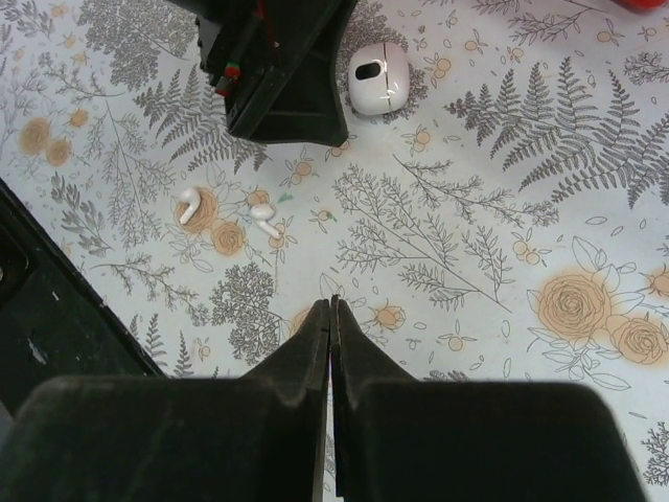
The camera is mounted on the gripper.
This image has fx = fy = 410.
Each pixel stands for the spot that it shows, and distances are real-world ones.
Q1. Determine the distance from point (281, 84) to point (182, 35).
A1. about 24.8 cm

Q2. Distance to point (158, 243) exceeds distance to point (558, 77) by how much?
A2. about 6.4 cm

Q3. What depth would a depth sensor at the camera report for point (281, 84)?
A3. about 20.2 cm

Q4. Distance to point (609, 49) exceeds distance to point (281, 91) by how much?
A4. about 5.7 cm

Q5. More than 10 cm between the camera and point (433, 144)? (Y/N)
A5. Y

Q6. What's the distance between point (609, 49) and point (558, 77)?
A6. about 3.7 cm

Q7. depth from camera for point (182, 35)
A7. about 38.3 cm

